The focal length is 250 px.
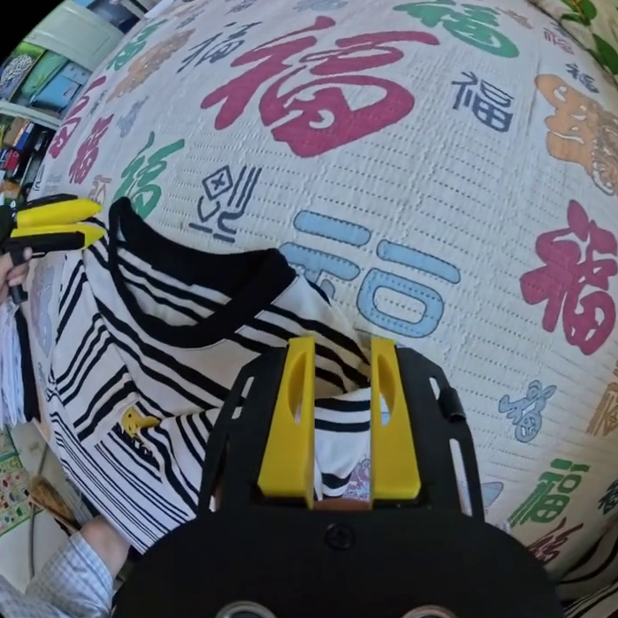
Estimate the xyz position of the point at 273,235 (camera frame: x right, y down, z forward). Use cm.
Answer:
(-3.2, -6.5, 21.9)

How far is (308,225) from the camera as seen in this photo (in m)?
0.211

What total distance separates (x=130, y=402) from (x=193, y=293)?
0.592 feet

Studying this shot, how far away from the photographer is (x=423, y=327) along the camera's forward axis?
18.9 cm

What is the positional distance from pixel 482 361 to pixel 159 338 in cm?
32.1

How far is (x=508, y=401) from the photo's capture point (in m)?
0.170

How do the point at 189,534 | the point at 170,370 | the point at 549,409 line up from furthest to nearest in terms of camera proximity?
the point at 170,370 → the point at 549,409 → the point at 189,534

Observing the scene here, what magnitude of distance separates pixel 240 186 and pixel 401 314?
0.191 m

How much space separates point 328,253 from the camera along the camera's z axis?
0.207 meters

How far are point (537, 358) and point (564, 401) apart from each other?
70 mm

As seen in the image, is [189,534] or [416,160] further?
[416,160]

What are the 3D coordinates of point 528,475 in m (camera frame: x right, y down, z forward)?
(0.238, 0.176, 0.160)

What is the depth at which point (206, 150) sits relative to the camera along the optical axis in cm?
24.0

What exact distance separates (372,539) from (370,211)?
213 millimetres

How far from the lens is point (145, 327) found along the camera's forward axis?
0.828ft

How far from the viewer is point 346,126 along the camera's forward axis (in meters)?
0.202

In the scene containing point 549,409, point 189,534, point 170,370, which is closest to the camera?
point 189,534

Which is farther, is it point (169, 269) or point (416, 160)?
point (169, 269)

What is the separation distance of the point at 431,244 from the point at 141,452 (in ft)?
1.373

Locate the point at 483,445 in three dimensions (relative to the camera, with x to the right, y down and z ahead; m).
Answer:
(0.164, 0.126, 0.174)

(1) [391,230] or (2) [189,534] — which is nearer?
(2) [189,534]

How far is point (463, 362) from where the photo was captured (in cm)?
18.1

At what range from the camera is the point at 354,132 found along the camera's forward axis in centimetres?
20.1
